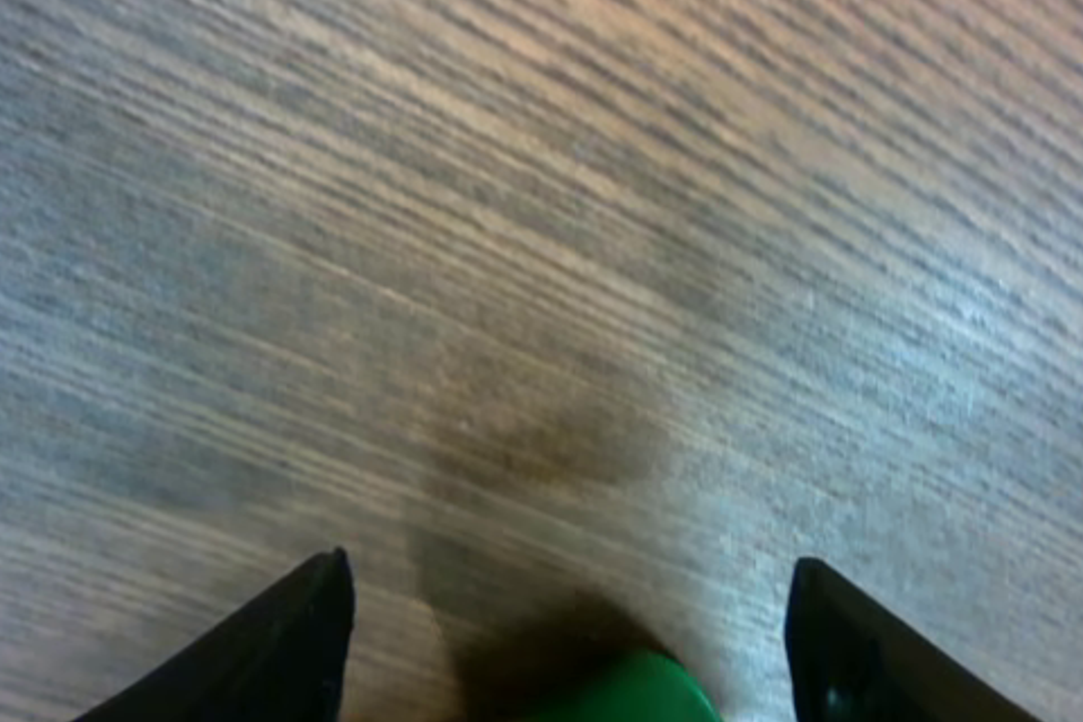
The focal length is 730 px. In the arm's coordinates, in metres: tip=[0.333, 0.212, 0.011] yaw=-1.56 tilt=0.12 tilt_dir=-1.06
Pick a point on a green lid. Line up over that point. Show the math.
Green lid: pixel (648, 696)
Spot straight below the gripper: (553, 498)
Offset right in the image ≈ 0.015 m
Offset up in the image ≈ -0.032 m
Image right, in the arm's axes = (cos(yaw), sin(yaw)) = (cos(-1.56), sin(-1.56)) = (0.011, -1.000)
Image up, in the arm's axes = (-sin(yaw), cos(yaw)) = (1.000, 0.011)
Move = offset right × image right + offset up × image up = 0.015 × (0.011, -1.000) + (-0.032) × (1.000, 0.011) = (-0.032, -0.015) m
New position = tip + move = (0.333, 0.212) + (-0.032, -0.015) = (0.301, 0.197) m
Length of the move = √((-0.032)² + (-0.015)²) = 0.035 m
Lined up before the move (within 0.02 m)? 0.035 ≥ 0.02, so no
